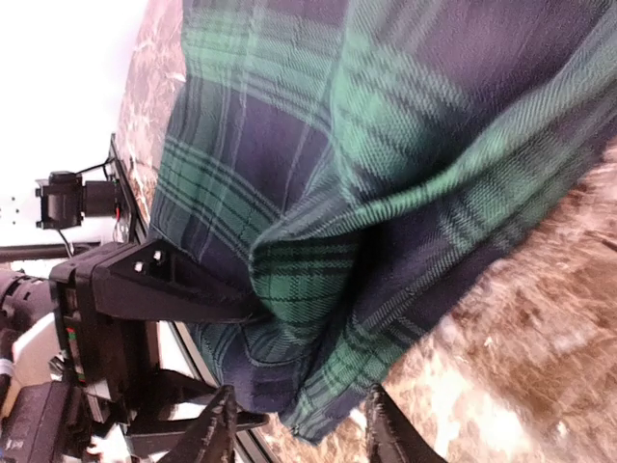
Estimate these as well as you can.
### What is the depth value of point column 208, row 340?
0.158 meters.

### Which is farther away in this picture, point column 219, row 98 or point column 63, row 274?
Point column 219, row 98.

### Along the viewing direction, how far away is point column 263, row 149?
0.150 meters.

